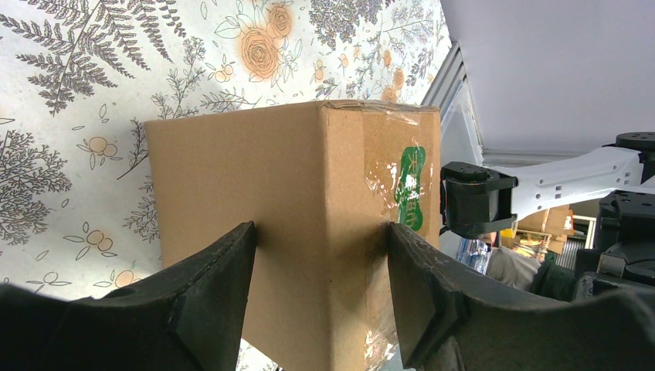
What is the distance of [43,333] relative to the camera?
1.43 inches

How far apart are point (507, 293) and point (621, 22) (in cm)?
62.6

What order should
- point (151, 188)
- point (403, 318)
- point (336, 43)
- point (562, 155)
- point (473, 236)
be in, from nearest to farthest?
1. point (403, 318)
2. point (151, 188)
3. point (336, 43)
4. point (473, 236)
5. point (562, 155)

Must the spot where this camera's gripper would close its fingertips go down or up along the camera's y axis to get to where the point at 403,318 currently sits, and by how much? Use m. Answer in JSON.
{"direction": "down", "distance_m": 0.026}

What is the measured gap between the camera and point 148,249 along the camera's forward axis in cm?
24.3

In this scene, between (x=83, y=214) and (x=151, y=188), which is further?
(x=151, y=188)

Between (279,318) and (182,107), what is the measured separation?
0.184 metres

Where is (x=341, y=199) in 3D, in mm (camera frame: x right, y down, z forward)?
(5, 4, 120)

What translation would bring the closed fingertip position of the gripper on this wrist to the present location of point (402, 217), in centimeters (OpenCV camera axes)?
(3.5, -0.6, 0.3)

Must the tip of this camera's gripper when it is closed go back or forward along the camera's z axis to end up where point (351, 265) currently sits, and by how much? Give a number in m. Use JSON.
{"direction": "back", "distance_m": 0.021}

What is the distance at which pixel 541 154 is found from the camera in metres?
0.723

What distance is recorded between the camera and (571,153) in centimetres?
69.6

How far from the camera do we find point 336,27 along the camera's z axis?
0.369 meters

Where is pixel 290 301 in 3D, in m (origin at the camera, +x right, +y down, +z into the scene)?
(-0.016, 0.046, 0.135)

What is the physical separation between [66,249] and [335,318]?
18.7 centimetres

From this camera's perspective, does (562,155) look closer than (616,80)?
No

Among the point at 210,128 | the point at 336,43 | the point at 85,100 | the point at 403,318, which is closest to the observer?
the point at 403,318

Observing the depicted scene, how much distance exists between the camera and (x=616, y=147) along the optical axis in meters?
0.455

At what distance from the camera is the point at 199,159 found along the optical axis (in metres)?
0.179

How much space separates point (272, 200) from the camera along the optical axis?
136mm

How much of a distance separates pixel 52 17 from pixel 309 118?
186 millimetres

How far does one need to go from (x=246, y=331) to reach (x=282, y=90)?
22.9cm

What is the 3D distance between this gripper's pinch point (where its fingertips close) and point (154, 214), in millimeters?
158

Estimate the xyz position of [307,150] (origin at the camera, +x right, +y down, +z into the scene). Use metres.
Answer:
(-0.008, -0.014, 0.119)

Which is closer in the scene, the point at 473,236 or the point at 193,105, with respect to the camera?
the point at 193,105

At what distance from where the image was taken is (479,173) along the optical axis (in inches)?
15.60

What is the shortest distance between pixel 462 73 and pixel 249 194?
0.619 meters
